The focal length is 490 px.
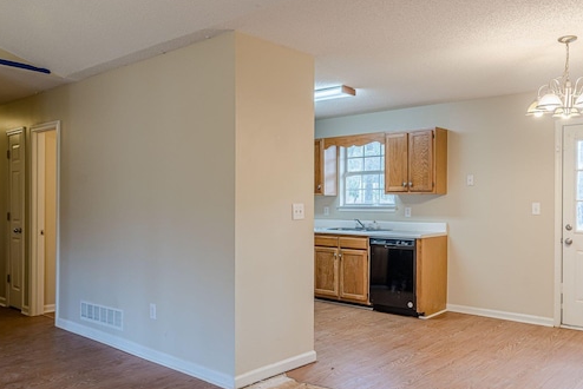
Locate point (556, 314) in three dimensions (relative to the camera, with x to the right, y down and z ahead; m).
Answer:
(2.56, 1.16, 4.61)

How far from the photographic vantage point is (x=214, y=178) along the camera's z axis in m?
3.34

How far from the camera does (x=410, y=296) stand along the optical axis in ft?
16.5

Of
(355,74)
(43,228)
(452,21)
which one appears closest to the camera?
(452,21)

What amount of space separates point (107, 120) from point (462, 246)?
12.3 feet

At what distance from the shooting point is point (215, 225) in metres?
3.33

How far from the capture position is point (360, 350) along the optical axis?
3.95 meters

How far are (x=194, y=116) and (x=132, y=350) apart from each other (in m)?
1.93

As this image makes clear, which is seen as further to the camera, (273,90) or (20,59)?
(20,59)

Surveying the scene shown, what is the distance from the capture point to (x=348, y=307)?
556 cm

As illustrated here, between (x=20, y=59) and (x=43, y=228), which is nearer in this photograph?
(x=20, y=59)

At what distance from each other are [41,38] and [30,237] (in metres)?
2.35

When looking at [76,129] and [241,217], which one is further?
[76,129]

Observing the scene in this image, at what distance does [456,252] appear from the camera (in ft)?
17.5

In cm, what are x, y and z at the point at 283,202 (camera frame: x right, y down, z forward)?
(-5, 6, 353)

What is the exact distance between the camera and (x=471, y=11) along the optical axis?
2.84 m

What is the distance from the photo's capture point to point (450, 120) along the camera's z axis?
17.6 feet

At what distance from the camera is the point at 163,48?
11.9ft

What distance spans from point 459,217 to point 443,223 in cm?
21

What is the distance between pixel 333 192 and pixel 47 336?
11.9ft

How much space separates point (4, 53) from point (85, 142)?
0.95 metres

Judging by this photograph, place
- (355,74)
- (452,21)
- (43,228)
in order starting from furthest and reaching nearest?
(43,228) → (355,74) → (452,21)

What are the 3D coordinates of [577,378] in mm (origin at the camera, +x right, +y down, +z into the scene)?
(1954, 1261, 3240)
